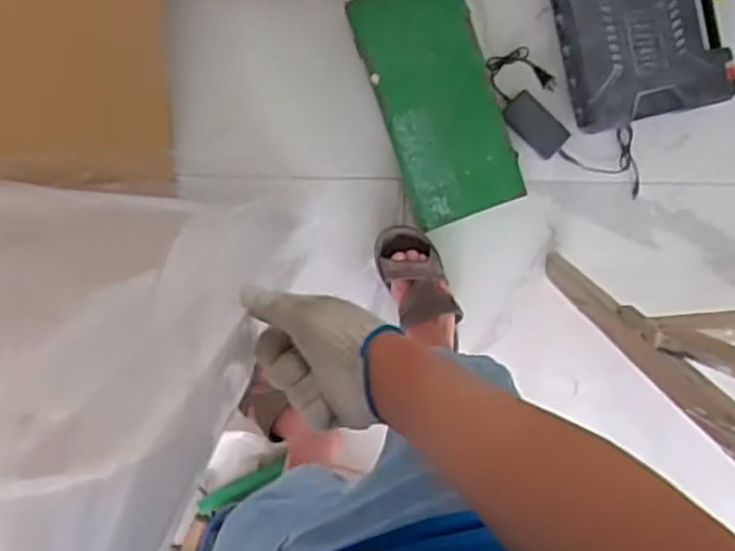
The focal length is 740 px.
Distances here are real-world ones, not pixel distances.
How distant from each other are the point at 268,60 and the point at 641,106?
0.643 metres

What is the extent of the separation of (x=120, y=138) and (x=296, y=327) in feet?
2.815

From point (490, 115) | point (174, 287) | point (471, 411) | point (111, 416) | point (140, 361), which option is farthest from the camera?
point (490, 115)

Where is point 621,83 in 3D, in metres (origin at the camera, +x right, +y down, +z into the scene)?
(0.438, -0.332, 1.252)

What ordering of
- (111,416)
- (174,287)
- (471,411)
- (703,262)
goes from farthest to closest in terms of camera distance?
1. (703,262)
2. (174,287)
3. (471,411)
4. (111,416)

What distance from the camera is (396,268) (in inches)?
48.20

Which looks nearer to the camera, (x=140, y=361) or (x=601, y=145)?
(x=140, y=361)

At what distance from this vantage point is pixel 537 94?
1.290 m

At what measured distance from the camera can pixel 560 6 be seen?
4.069ft

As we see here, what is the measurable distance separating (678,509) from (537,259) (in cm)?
100.3

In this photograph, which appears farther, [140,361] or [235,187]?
[235,187]

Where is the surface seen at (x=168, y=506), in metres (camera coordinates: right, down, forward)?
(-0.084, 0.098, 0.319)

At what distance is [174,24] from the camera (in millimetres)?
1198

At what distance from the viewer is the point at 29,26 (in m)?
1.211

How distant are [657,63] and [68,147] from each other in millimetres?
1003

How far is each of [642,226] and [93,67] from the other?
3.290ft

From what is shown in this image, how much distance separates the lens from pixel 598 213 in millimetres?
1392

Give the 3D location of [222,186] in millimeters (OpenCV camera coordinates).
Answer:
(-246, -151, 1278)

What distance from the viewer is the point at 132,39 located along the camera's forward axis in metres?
1.203

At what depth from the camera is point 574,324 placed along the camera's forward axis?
1326mm

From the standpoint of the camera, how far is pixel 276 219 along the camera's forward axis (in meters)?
1.164

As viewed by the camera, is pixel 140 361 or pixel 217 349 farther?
pixel 217 349

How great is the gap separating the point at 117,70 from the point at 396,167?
1.572 feet
